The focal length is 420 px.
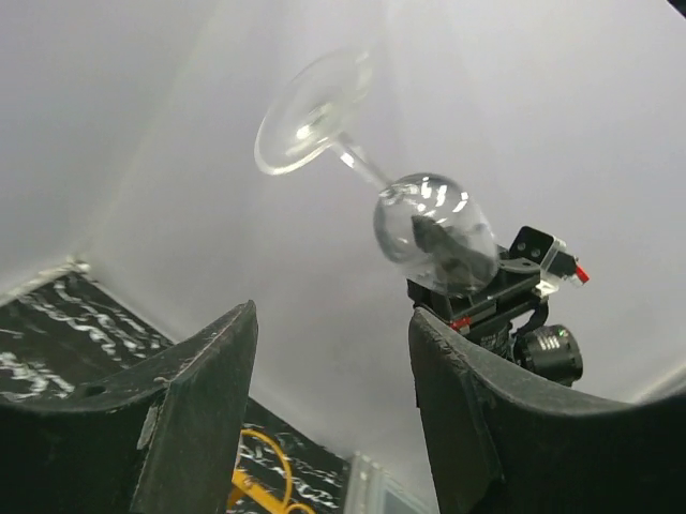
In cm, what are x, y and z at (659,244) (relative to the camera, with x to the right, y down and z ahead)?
(52.3, -2.4, 66.9)

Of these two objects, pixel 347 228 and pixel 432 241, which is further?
pixel 347 228

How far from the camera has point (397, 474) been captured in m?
0.953

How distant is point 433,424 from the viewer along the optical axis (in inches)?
4.30

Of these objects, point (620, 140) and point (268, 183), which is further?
point (268, 183)

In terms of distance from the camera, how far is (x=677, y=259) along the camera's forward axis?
67.4 centimetres

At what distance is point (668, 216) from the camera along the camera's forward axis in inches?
25.60

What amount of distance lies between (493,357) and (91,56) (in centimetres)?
64.7

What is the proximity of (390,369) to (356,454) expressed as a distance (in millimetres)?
246

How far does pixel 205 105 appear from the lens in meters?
0.736

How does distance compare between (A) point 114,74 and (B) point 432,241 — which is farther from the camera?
(A) point 114,74

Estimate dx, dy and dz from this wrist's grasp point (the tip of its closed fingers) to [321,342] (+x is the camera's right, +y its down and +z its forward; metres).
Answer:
(-0.027, 0.148, 0.705)

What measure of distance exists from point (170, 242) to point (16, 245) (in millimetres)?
254

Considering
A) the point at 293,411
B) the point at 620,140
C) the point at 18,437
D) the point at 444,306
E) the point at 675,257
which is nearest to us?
the point at 18,437

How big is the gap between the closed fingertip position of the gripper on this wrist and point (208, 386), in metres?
0.062

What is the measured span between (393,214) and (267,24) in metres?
0.553

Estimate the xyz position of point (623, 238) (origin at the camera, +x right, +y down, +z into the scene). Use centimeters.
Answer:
(46.7, -3.5, 67.4)

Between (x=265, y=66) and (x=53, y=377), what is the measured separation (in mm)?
605

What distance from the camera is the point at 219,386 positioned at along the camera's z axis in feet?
0.339

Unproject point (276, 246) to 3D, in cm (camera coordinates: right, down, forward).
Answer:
(-11.2, -2.4, 79.9)

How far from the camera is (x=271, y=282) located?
0.827 metres

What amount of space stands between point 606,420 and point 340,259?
0.739 metres

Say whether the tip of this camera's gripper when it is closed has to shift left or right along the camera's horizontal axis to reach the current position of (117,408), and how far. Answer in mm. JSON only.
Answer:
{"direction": "left", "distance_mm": 28}

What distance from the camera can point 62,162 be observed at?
643 mm

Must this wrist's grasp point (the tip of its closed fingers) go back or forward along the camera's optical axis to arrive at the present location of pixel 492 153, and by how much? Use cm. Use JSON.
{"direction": "forward", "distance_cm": 50.9}

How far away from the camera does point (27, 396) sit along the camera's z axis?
2.024 ft

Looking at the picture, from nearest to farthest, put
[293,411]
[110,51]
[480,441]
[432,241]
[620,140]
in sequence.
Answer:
[480,441] < [432,241] < [110,51] < [620,140] < [293,411]
